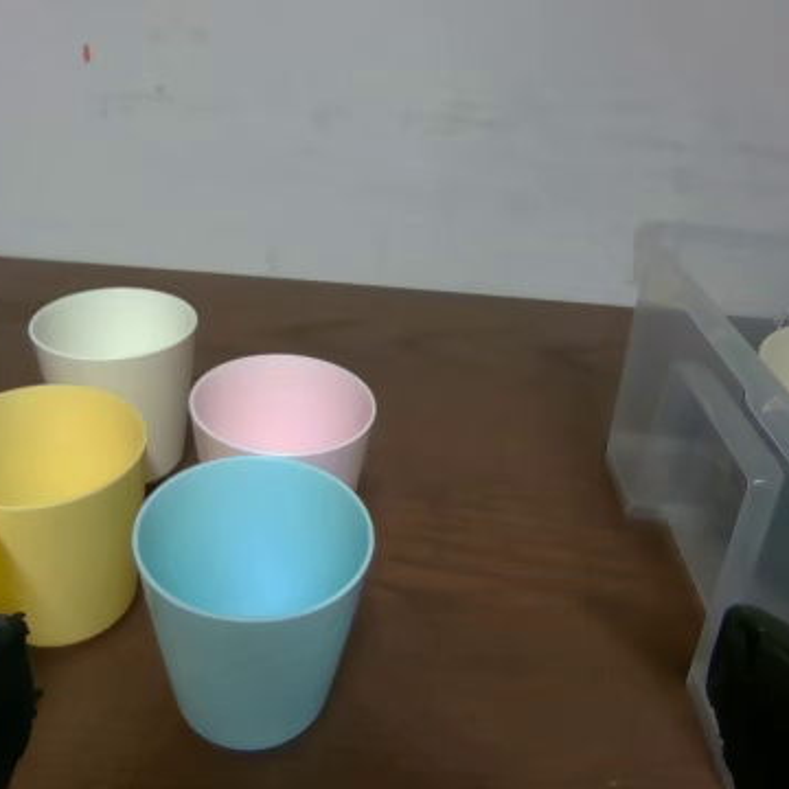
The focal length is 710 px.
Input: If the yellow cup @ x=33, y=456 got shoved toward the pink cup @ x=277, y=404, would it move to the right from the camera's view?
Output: Yes
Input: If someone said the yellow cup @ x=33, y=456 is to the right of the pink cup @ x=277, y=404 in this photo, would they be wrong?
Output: Yes
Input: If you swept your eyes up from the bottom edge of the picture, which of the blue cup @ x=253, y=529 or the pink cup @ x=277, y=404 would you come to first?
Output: The blue cup
